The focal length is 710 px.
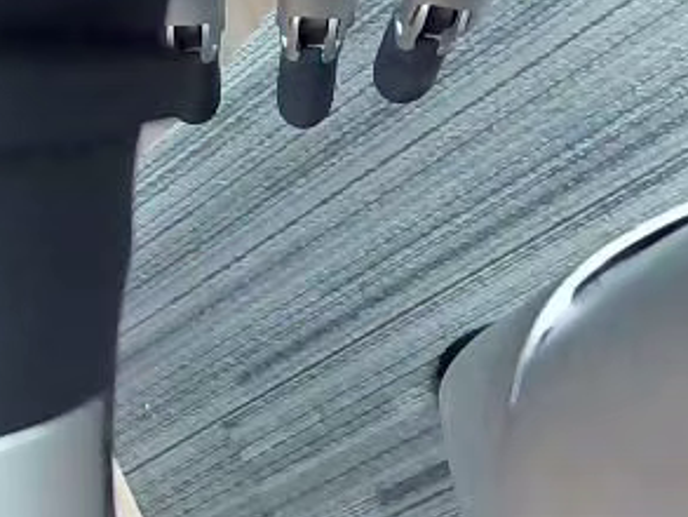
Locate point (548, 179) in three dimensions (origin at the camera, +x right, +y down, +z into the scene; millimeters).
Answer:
(153, -61, 598)

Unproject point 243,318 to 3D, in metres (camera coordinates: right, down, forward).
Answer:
(-0.092, 0.054, 0.639)

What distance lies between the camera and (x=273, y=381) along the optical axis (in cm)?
62.9

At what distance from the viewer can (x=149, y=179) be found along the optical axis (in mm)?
668

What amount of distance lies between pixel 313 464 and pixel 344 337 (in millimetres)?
114

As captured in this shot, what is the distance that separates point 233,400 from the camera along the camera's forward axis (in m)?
0.63

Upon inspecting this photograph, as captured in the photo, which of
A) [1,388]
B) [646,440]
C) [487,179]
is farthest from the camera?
[487,179]

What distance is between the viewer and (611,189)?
588 millimetres

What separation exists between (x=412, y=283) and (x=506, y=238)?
0.08 meters

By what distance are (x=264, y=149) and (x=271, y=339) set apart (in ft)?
0.57

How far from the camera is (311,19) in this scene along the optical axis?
0.17m

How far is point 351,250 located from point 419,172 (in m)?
0.09

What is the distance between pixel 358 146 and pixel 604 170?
18.8 cm

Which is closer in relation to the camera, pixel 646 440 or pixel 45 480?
pixel 45 480

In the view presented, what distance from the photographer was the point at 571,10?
0.60 meters

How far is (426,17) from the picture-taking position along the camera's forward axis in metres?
0.17

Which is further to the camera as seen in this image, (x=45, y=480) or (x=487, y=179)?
(x=487, y=179)

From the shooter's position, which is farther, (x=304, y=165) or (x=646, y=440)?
(x=304, y=165)

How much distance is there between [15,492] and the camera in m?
0.06

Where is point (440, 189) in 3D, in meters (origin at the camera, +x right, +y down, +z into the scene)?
(0.075, -0.057, 0.613)

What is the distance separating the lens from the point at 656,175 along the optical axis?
58.4 cm

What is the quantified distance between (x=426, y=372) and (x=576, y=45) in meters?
0.28

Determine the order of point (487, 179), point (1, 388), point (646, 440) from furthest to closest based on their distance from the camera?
point (487, 179) → point (646, 440) → point (1, 388)
